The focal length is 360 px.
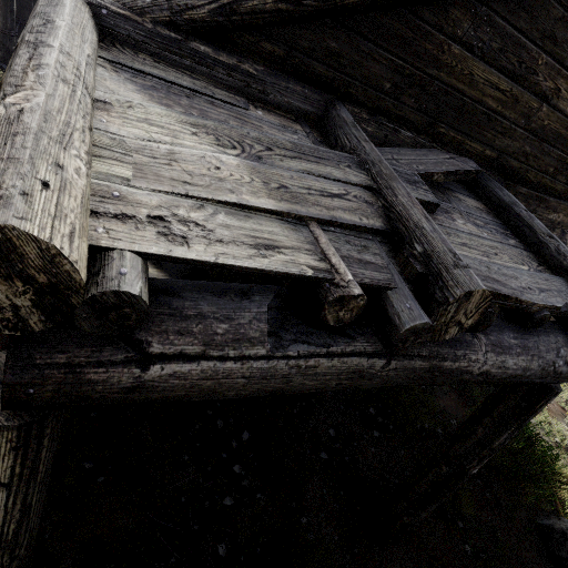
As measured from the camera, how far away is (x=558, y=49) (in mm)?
3784

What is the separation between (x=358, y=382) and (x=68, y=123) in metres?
1.93

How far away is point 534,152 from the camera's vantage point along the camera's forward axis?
469 cm

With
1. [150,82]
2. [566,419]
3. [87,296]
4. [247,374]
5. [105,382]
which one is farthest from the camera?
[566,419]

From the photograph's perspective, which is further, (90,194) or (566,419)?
(566,419)

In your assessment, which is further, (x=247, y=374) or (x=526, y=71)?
(x=526, y=71)

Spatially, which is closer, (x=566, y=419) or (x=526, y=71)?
(x=526, y=71)

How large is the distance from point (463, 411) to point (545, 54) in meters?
6.12

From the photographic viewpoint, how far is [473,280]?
2089mm

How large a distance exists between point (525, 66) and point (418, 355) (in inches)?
136

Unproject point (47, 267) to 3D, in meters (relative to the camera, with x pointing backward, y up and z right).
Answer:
(-1.09, 0.05, -0.74)

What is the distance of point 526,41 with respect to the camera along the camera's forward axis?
11.9 feet

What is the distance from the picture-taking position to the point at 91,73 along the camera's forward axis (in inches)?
79.0

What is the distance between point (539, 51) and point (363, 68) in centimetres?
188

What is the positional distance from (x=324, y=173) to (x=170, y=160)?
1066mm

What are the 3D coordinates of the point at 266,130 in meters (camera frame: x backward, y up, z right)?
(-2.75, 1.15, -0.14)

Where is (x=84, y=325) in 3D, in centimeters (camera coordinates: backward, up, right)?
(-128, -16, -74)

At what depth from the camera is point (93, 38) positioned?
2287 millimetres

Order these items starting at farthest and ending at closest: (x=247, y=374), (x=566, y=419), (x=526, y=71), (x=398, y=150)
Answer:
(x=566, y=419) > (x=526, y=71) > (x=398, y=150) > (x=247, y=374)

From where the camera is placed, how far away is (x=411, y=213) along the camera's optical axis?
7.98 feet

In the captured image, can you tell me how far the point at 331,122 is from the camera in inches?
127

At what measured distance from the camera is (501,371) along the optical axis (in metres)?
2.75

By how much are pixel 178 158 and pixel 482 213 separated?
3352 millimetres
